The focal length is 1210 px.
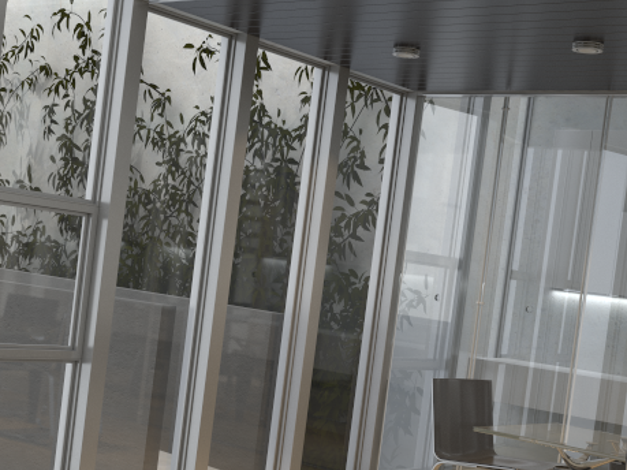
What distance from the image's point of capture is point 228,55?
7041 mm

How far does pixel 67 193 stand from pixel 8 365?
93cm

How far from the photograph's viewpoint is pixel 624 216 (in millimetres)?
7518

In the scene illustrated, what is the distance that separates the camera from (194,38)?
6.81 m

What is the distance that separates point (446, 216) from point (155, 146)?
2.41m

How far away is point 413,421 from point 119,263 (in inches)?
106

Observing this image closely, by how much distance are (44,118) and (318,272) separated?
236cm

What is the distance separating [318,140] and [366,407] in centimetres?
195

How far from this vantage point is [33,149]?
5.93 meters

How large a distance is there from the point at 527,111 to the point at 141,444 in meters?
3.28

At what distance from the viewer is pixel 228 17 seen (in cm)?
655

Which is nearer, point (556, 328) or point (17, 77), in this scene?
point (17, 77)

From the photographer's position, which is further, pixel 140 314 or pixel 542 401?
pixel 542 401

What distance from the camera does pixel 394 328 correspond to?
27.6ft

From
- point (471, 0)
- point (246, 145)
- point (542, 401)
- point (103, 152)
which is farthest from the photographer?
point (542, 401)

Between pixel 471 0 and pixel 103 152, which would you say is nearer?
pixel 471 0

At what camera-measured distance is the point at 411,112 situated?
8456mm

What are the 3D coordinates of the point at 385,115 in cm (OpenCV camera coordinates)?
(48, -81, 838)

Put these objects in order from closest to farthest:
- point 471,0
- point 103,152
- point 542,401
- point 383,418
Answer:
point 471,0 < point 103,152 < point 542,401 < point 383,418

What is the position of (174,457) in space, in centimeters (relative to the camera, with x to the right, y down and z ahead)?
(-81, 129, 693)

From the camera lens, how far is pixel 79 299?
623cm

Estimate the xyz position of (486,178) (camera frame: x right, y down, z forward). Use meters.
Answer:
(1.12, -0.36, 8.06)

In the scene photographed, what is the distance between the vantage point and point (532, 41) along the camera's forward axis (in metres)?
6.39
